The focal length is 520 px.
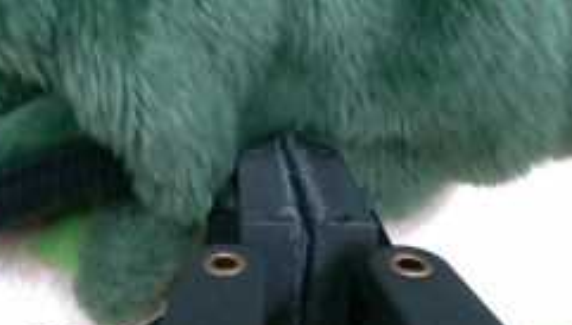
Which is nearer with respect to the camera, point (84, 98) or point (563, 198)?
point (84, 98)

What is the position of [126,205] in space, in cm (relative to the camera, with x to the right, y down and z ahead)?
(-3.0, 0.8, 9.6)

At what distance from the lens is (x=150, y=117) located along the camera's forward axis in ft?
0.308

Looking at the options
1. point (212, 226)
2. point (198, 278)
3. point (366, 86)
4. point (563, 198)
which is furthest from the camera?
point (563, 198)

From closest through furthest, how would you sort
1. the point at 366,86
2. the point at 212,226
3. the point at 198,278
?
the point at 198,278, the point at 212,226, the point at 366,86

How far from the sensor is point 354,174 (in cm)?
10.0

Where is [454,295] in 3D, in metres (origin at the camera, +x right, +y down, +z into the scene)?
(0.021, 0.017, 0.068)

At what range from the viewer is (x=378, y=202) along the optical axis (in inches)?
4.15

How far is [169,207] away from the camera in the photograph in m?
0.090

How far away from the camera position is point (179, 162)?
0.085 m

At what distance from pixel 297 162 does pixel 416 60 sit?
0.115ft

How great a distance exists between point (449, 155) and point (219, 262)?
4.9cm

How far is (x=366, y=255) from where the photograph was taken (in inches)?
3.17

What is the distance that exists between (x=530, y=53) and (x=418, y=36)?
2.1 cm

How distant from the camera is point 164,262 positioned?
0.315ft

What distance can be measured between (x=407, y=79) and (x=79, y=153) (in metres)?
0.066

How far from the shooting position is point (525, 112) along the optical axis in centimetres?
10.6

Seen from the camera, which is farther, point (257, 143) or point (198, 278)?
point (257, 143)

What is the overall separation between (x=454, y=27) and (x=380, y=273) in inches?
2.17

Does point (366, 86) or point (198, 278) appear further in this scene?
point (366, 86)

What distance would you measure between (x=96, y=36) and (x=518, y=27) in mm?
79

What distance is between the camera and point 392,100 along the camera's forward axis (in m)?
0.111

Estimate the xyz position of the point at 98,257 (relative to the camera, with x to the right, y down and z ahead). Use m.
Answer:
(-0.037, 0.019, 0.099)
